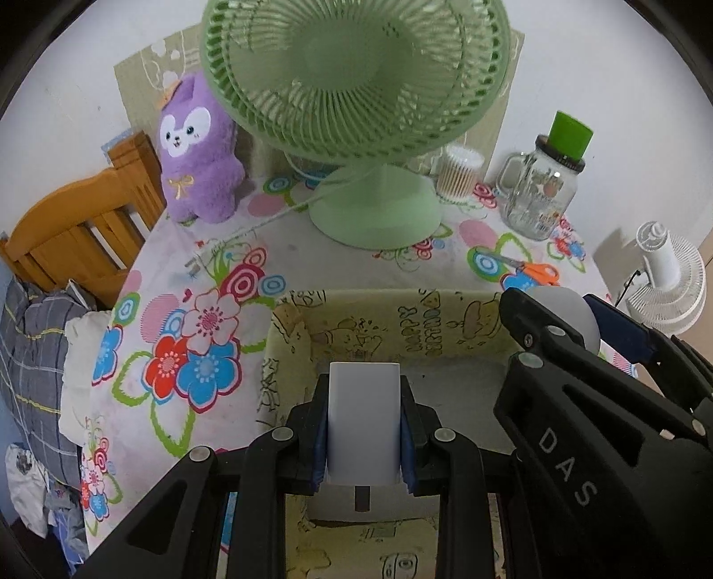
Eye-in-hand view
depth at the grey case at (566,312) (cm) ... 11.3
point-to-point distance the flowered tablecloth at (201,276)–the yellow cartoon-print box at (401,330) (cm) ... 24.3
the flat white rectangular block at (363,419) to the grey case at (566,312) straight line (cm) ... 11.5
the purple plush at (196,152) depth (cm) ... 24.7
point (172,222) behind the yellow cartoon-print box at (401,330) (depth) (cm) ... 15.9
